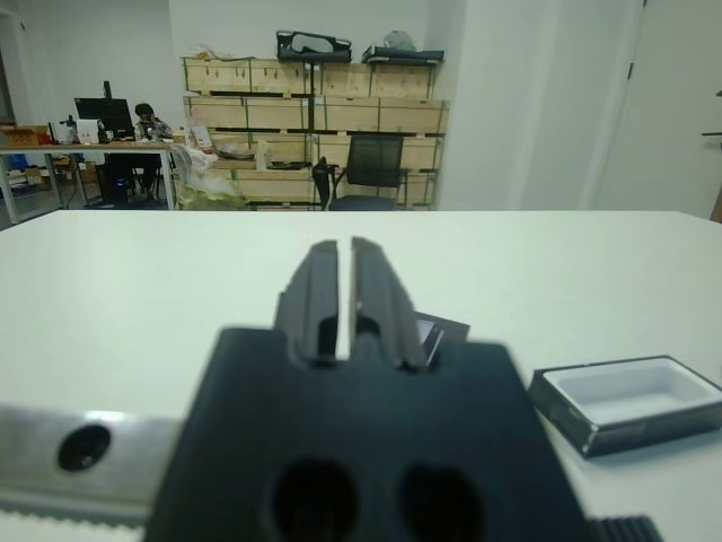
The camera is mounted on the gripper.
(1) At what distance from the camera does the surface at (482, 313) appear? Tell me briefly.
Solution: It's about 32.0 cm away.
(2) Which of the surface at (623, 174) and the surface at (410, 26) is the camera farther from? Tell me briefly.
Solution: The surface at (410, 26) is the more distant one.
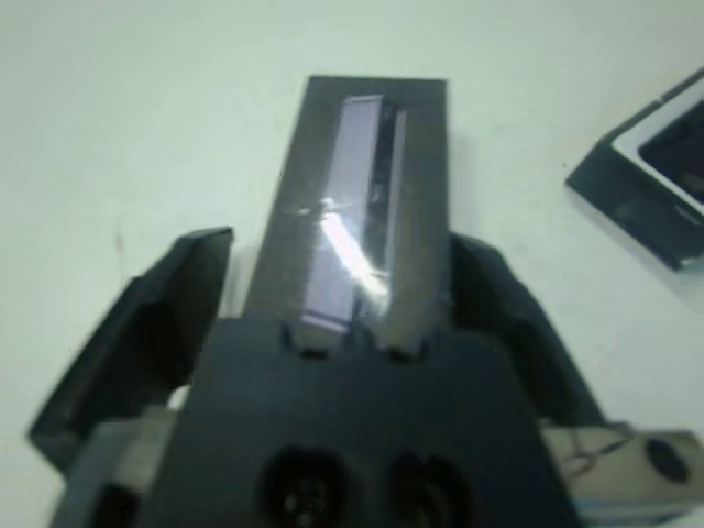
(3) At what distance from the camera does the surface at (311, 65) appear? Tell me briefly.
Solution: It's about 16.5 cm away.
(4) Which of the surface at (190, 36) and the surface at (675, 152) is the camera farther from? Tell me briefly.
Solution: The surface at (190, 36) is the more distant one.
